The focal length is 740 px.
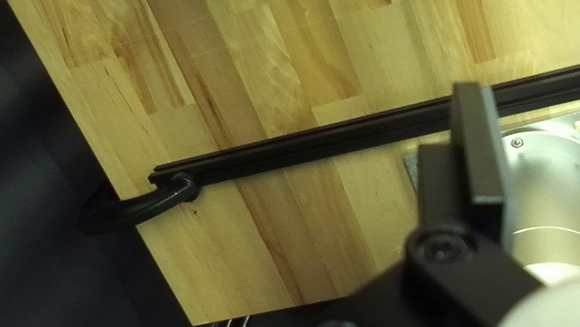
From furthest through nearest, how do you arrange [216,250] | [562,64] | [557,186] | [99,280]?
[99,280] > [216,250] > [562,64] > [557,186]

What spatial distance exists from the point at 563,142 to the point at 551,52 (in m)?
0.069

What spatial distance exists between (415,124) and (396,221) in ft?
0.331

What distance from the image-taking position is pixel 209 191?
656 millimetres

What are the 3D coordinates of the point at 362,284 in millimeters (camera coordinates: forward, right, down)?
(673, 67, 109)

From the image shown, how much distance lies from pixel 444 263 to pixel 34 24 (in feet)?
1.875

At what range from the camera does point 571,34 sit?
1.682 ft

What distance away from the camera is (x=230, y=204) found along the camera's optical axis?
659mm

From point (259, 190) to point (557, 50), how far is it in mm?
277

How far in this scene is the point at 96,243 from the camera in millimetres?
812

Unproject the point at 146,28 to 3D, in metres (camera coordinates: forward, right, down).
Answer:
(0.590, -0.110, -0.106)

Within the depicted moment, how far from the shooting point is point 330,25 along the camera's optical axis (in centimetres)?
55.3

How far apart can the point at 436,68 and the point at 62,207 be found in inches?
16.25

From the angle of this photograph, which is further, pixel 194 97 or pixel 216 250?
pixel 216 250

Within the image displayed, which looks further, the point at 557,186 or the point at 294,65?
the point at 294,65

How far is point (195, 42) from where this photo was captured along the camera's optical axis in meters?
0.587

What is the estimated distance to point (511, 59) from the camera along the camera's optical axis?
53.3cm

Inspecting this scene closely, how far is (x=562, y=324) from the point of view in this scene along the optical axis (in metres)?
0.071

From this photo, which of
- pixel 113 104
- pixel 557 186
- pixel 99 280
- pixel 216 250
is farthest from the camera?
pixel 99 280

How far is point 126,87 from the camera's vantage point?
0.622 m

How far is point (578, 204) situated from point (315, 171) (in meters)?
0.228

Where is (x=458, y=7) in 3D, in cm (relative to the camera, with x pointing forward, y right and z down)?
(52.3, 12.4, -11.5)

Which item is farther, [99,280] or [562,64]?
[99,280]
